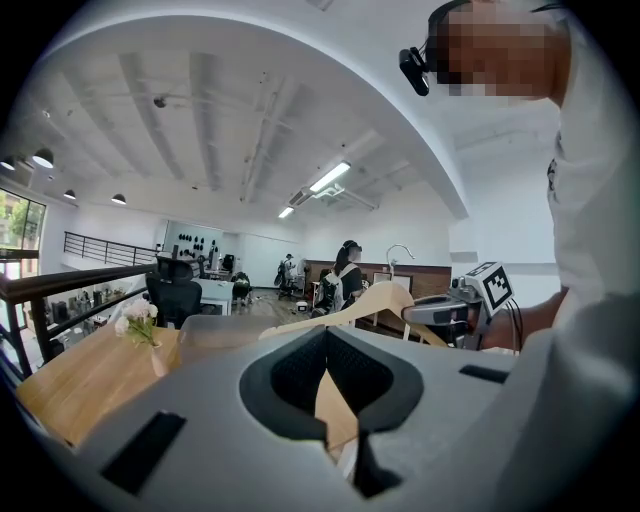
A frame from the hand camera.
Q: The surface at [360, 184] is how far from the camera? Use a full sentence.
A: Looking through the camera, the surface at [360, 184] is about 323 centimetres away.
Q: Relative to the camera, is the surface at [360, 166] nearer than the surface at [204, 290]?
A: No.
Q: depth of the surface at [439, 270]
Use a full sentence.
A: The surface at [439, 270] appears at a camera distance of 218 centimetres.
